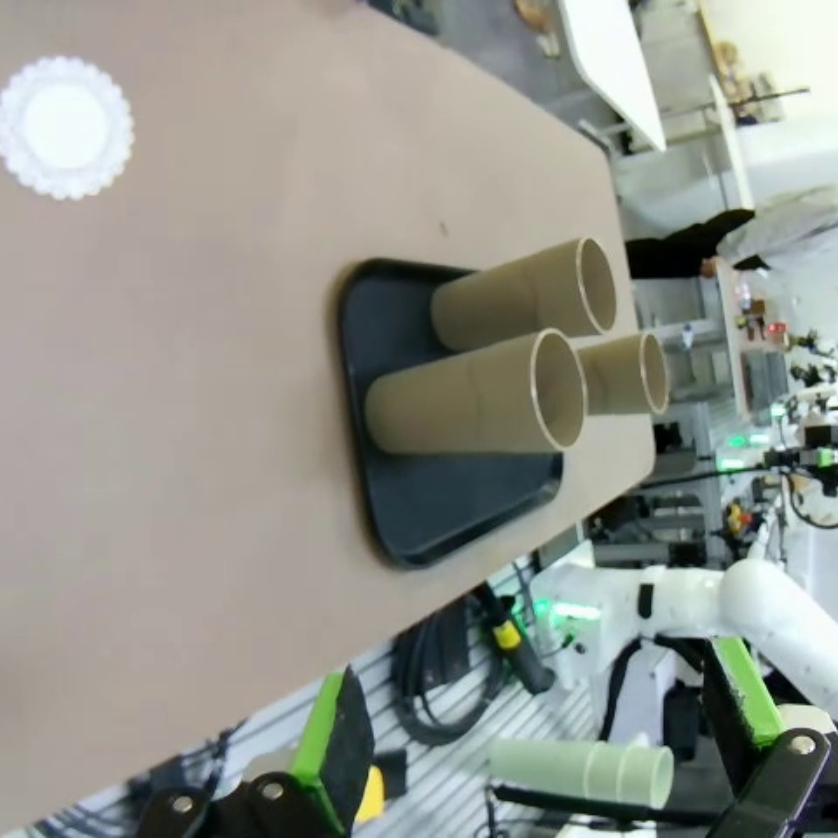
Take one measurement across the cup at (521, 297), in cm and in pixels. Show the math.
Real span ≈ 16.9 cm
Edge pixels: (432, 312), (613, 282)
Span in the image = √((613 − 432)² + (312 − 282)²) = 183 px
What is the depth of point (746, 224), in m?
2.333
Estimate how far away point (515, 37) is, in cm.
290.2
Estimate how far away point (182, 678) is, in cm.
33.2
